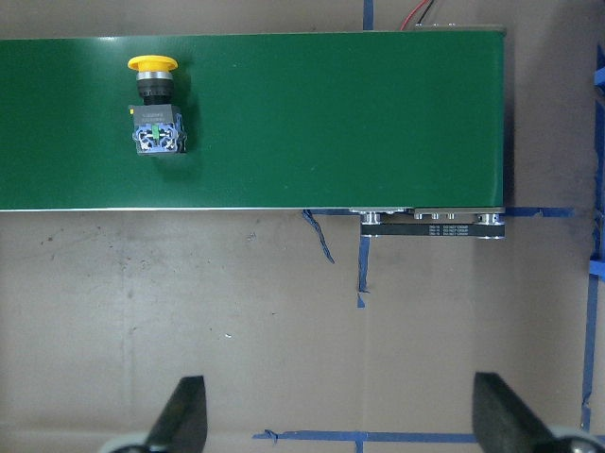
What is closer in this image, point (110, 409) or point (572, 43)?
point (572, 43)

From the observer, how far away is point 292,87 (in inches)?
15.05

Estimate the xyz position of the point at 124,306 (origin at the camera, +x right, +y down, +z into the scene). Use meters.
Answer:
(-0.191, 0.085, 0.465)

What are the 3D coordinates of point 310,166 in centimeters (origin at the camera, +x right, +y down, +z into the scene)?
(0.5, -5.3, 38.4)

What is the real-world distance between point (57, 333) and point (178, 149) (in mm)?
256

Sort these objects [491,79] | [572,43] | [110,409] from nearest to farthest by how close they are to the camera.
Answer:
[491,79] → [572,43] → [110,409]

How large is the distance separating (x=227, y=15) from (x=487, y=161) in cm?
29.3

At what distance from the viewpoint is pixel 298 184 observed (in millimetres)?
385

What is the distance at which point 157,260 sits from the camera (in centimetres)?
46.2

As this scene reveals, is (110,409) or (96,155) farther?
(110,409)

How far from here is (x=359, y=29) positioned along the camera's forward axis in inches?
17.56

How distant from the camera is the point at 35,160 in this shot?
388 millimetres

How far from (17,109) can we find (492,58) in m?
0.417

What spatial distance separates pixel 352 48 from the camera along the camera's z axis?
14.89 inches

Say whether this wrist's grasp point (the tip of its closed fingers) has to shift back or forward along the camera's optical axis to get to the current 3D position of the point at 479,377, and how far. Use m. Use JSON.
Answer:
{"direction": "back", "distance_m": 0.020}

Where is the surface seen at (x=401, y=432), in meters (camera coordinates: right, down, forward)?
(0.103, 0.219, 0.466)

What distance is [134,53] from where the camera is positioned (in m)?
0.384

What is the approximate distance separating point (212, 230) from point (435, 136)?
0.239 m

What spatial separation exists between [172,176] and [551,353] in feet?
1.379

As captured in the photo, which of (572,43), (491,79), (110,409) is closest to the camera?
(491,79)

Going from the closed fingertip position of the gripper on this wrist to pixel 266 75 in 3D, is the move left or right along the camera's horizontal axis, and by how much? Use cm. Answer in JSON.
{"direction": "left", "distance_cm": 4.5}

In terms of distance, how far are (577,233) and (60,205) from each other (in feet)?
1.644

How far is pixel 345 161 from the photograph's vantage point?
0.384m

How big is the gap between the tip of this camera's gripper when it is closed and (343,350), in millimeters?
313

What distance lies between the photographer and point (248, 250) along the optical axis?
46.0 cm

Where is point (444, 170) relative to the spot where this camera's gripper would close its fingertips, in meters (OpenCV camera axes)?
(0.110, -0.107, 0.222)

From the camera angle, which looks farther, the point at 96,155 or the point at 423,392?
the point at 423,392
